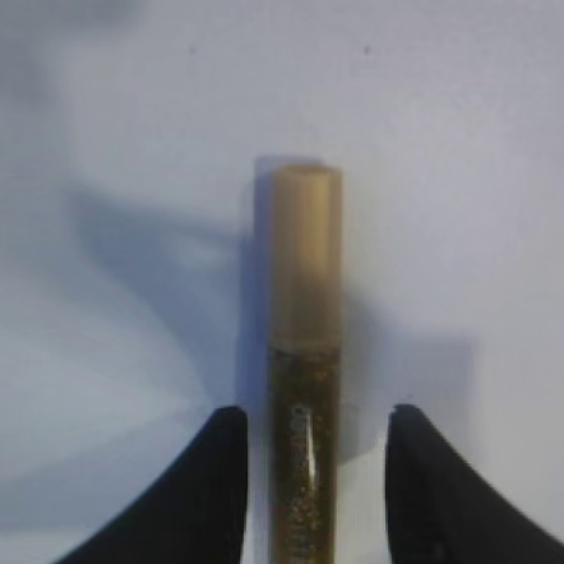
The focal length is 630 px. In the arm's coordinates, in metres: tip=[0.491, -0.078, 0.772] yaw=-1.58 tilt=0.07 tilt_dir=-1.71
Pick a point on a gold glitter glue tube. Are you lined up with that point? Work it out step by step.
Gold glitter glue tube: at (303, 383)
Going straight down, the gripper lands at: (318, 449)
Error right in the picture: about -0.003 m
Error up in the picture: about 0.017 m
Picture right, in the arm's axes = (cos(yaw), sin(yaw)) = (cos(-1.58), sin(-1.58)) = (-0.009, -1.000)
Picture up, in the arm's axes = (-sin(yaw), cos(yaw)) = (1.000, -0.009)
Move = error right * picture right + error up * picture up = -0.003 * (-0.009, -1.000) + 0.017 * (1.000, -0.009) = (0.017, 0.003) m
Target = tip + move = (0.491, -0.078) + (0.017, 0.003) = (0.508, -0.075) m
Distance to move = sqrt(0.017^2 + 0.003^2) = 0.017 m
Lined up (within 0.02 m)? 0.017 < 0.02, so yes
